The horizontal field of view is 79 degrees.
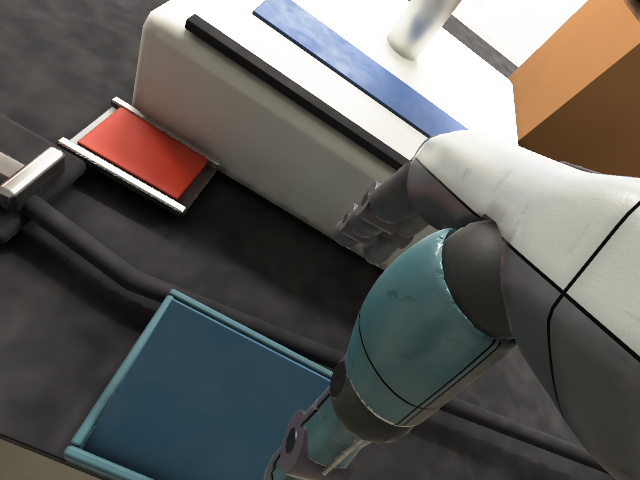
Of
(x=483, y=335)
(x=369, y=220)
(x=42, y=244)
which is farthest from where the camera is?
(x=42, y=244)

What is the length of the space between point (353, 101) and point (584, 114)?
33.05 inches

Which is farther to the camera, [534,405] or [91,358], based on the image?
[534,405]

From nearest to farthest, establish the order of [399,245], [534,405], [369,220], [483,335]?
[483,335]
[369,220]
[399,245]
[534,405]

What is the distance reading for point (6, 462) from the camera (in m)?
0.929

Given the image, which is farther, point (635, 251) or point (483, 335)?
point (483, 335)

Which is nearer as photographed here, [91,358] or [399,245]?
[399,245]

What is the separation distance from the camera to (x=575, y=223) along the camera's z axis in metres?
0.075

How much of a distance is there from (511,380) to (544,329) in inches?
26.63

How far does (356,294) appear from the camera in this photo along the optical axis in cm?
58.4

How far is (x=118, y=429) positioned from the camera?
31.3 centimetres

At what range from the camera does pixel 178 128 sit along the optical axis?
0.521 m

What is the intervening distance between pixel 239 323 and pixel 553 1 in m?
5.269

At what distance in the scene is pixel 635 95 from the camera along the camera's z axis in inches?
37.97

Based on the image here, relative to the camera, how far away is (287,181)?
1.756 ft

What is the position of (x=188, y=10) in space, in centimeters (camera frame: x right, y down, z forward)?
(-15.4, -26.8, 45.4)

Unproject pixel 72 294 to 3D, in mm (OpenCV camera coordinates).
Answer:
(-258, 57, 404)

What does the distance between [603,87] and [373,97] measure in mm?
782

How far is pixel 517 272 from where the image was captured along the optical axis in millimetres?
80

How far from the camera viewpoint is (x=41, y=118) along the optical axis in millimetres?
485

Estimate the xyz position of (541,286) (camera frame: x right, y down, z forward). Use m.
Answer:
(0.043, 0.009, 0.075)

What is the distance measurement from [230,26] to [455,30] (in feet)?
4.091
